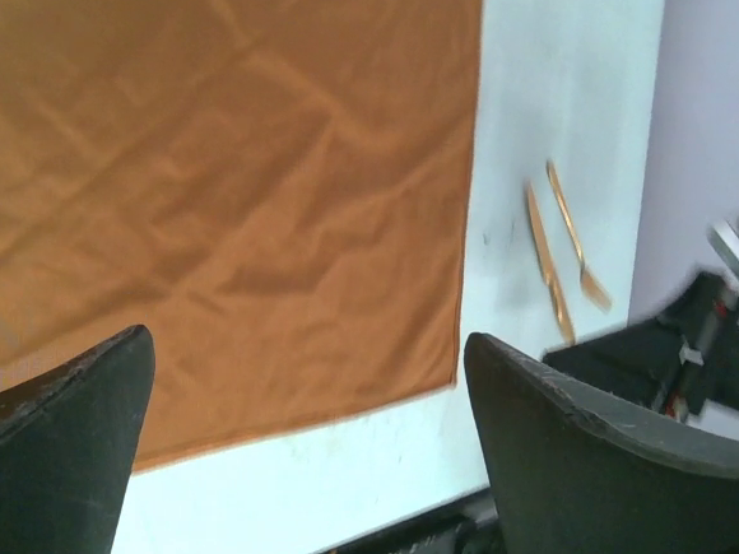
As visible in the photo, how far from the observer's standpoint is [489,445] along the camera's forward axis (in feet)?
0.436

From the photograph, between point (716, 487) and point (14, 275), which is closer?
point (716, 487)

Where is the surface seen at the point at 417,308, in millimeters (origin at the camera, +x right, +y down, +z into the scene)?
(39, 27, 469)

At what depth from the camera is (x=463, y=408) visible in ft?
1.747

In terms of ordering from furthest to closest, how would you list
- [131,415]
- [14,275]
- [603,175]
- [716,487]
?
[603,175]
[14,275]
[131,415]
[716,487]

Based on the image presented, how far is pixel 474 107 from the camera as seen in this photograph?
49.8 cm

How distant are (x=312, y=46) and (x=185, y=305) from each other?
0.624ft

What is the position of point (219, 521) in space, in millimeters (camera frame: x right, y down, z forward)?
(-98, 160, 348)

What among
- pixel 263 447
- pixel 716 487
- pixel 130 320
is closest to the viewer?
pixel 716 487

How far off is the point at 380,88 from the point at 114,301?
248 mm

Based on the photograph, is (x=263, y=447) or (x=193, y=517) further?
(x=263, y=447)

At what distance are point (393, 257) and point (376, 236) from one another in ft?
0.085

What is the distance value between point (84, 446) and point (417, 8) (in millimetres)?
420

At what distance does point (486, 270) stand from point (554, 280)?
139 mm

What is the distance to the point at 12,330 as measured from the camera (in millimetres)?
248

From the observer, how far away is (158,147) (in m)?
0.292

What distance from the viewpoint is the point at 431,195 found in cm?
46.7

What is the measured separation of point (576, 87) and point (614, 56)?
0.105m

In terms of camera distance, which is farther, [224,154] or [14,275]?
[224,154]

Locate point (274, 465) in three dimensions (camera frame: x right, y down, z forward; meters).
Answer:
(-0.067, 0.132, 0.376)

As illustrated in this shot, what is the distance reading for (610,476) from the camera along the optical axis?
8.1 centimetres

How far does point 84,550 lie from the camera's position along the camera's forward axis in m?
0.101

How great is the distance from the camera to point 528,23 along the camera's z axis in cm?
54.5
